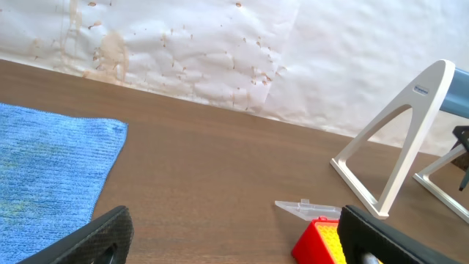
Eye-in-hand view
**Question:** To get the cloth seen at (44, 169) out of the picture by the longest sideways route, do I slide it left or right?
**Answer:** right

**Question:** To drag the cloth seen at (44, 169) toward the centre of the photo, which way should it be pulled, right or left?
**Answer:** right

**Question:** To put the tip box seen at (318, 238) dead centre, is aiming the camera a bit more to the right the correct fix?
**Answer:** yes

